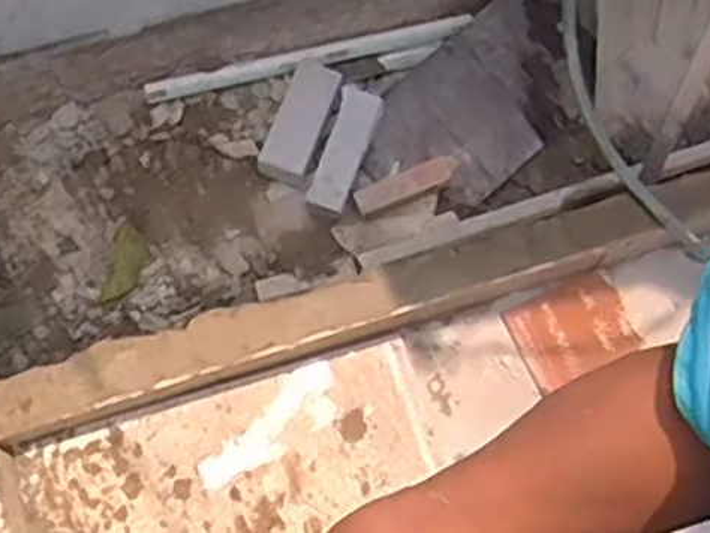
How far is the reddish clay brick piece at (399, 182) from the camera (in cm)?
148.9
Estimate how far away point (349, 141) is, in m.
1.490
